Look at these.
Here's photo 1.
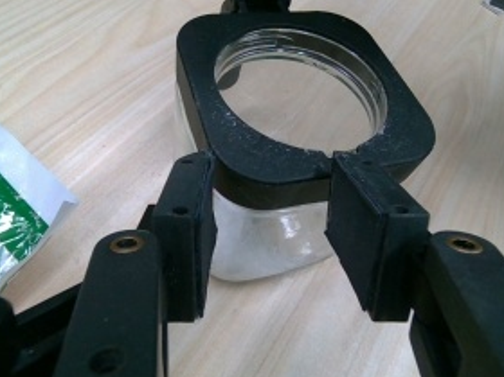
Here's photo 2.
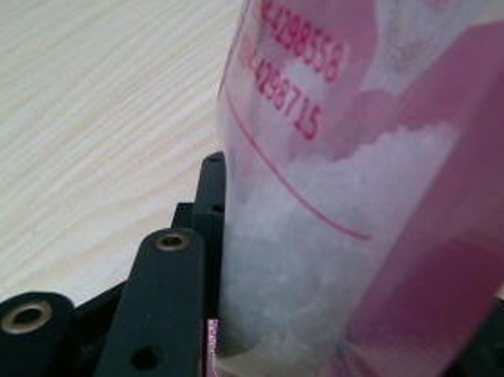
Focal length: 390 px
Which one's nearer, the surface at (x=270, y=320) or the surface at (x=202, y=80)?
The surface at (x=270, y=320) is in front.
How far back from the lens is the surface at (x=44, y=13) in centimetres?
The depth is 29.5 cm.
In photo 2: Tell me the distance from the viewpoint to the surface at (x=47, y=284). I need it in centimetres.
15.8 cm from the camera.
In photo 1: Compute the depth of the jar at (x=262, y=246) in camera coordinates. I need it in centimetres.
It's roughly 17.6 cm from the lens.
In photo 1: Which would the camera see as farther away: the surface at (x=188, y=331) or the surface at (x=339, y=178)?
The surface at (x=188, y=331) is more distant.
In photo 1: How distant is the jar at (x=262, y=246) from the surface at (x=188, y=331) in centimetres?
It's about 4.7 cm.
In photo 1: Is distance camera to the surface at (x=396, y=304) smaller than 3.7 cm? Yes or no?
No.
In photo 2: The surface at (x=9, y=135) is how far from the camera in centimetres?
That's 21.7 cm.
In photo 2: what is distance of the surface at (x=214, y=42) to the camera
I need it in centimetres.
It's roughly 23.1 cm from the lens.
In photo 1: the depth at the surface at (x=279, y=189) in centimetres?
Maybe 11.7 cm.
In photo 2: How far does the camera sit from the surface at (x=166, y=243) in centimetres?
That's 8.0 cm.
